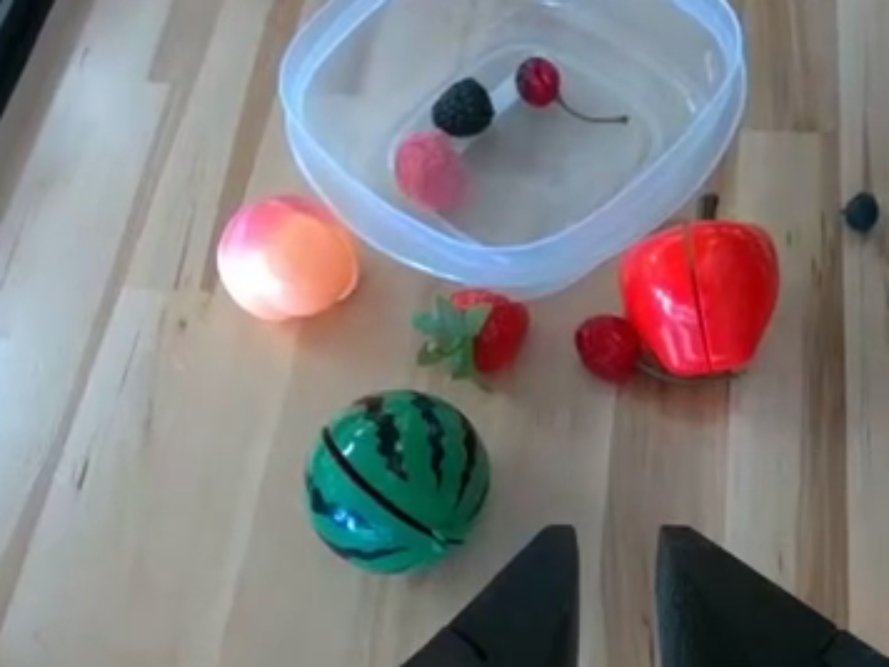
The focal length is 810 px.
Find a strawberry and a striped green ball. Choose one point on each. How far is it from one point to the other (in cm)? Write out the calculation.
Strawberry: at (478, 323), depth ≈ 30.4 cm
Striped green ball: at (398, 465), depth ≈ 25.1 cm
Difference across the image ≈ 5.4 cm
Depth difference = 30.4 - 25.1 = 5.3 cm
Straight-line distance = sqrt(difference across the image^2 + depth difference^2) = sqrt(5.4^2 + 5.3^2) = 7.6 cm
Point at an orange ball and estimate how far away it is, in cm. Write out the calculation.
Location: (288, 248)
Edges: (221, 270), (356, 243)
Apparent span = sqrt((356 - 221)^2 + (270 - 243)^2) = 138 px
Physical span ≈ 5.3 cm
Distance = focal length * physical span / apparent span = 810 * 5.3 / 138 = 31.1 cm
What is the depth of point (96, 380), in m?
0.34
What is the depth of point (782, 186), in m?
0.35
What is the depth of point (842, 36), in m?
0.38
